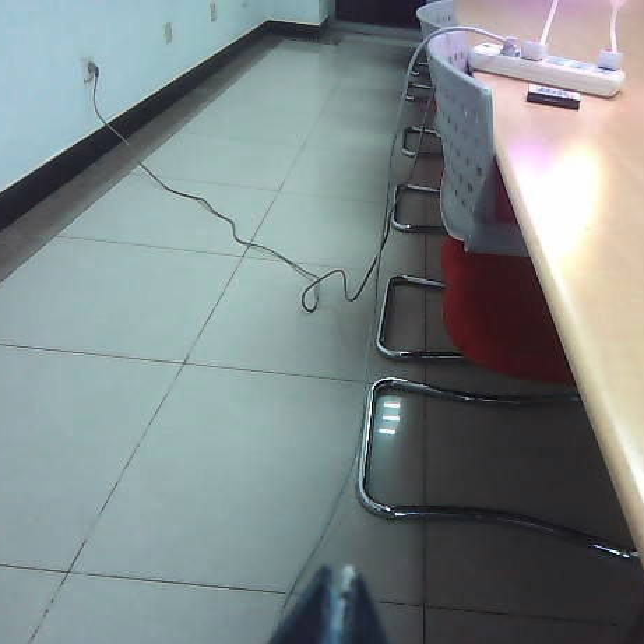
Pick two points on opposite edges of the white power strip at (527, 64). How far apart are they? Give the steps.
Actual size ≈ 27.8 cm
Endpoints: (469, 52), (621, 85)
Size in pixels = √((621 − 469)² + (85 − 52)²) = 156 px
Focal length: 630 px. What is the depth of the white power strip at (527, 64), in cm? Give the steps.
Distance from the camera = focal length × actual size / size in pixels = 630 × 27.8 / 156 = 112.3 cm
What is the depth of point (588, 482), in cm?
136.3
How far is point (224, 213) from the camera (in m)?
2.37
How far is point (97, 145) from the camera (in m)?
2.68
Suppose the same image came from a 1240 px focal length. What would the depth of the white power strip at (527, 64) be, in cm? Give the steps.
Distance from the camera = focal length × actual size / size in pixels = 1240 × 27.8 / 156 = 221.0 cm
